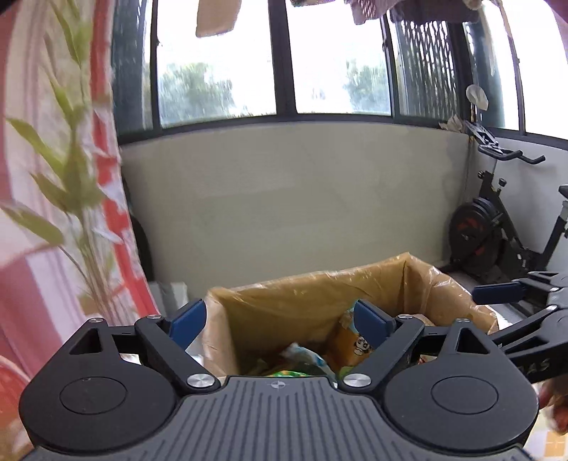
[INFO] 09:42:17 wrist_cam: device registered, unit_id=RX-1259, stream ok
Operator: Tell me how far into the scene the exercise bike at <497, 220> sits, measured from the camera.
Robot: 3.7 ft
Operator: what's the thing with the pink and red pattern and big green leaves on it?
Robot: It looks like a curtain with a printed leaf design.
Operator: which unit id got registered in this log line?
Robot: The registered unit id is RX-1259.
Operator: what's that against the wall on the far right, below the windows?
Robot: an exercise bike
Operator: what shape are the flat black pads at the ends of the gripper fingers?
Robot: rounded, like discs
